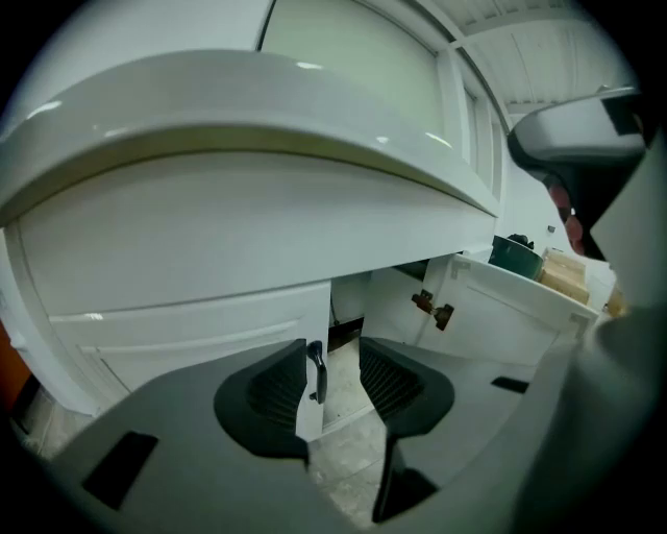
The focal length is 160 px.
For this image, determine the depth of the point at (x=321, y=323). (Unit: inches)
about 5.5 in
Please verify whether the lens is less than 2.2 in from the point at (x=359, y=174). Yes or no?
no
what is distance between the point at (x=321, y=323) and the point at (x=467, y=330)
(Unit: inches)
about 11.8 in
